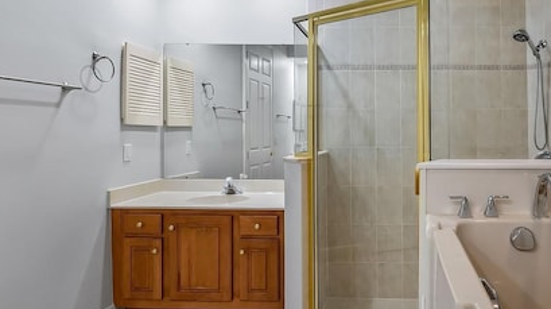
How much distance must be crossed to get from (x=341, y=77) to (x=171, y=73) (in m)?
1.46

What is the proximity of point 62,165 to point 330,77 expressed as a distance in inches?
59.3

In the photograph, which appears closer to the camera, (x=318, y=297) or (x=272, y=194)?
(x=318, y=297)

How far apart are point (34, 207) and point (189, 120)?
1.51 meters

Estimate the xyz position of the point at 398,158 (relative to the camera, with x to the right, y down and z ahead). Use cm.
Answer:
(63, 2, 265)

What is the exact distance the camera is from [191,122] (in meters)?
3.79

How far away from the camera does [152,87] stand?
3661 millimetres

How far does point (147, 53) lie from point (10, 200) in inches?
63.6

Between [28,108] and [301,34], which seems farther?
[301,34]

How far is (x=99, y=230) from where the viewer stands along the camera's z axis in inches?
121

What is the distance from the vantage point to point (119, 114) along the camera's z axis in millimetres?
3327

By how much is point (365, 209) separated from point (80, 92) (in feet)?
5.58

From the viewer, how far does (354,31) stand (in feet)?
9.14

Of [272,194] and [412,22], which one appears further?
[272,194]

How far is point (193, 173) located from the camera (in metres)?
3.81

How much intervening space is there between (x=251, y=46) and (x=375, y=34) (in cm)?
127

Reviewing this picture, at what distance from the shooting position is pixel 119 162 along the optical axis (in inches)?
131

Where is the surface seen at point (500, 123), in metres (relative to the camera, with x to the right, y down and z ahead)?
(1.12, -0.15, 2.57)

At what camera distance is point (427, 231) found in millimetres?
1716

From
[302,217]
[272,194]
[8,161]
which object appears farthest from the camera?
[272,194]

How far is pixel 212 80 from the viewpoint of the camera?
379 cm

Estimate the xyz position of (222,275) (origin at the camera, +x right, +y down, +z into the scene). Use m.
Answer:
(-0.32, 0.74, 3.12)

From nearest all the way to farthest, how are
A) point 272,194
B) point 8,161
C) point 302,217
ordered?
point 8,161
point 302,217
point 272,194
